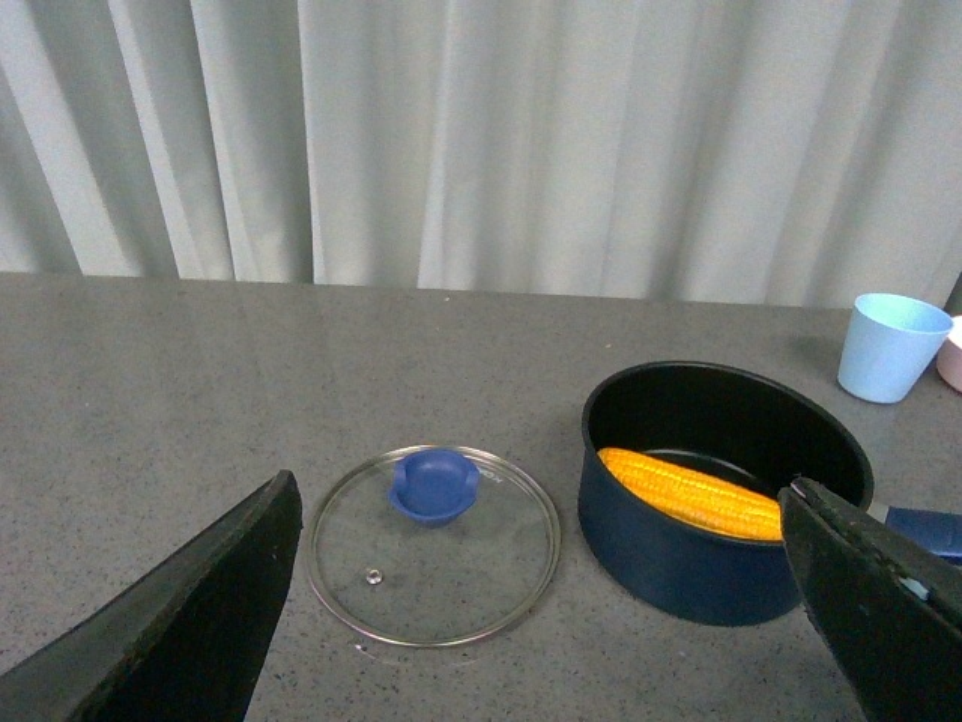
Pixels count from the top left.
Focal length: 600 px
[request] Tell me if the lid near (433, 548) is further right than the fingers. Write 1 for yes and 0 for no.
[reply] 0
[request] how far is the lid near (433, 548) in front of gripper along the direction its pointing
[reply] 0.208 m more.
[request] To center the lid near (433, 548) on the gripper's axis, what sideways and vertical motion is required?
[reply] The gripper should go 0.039 m to the left and 0.232 m down.
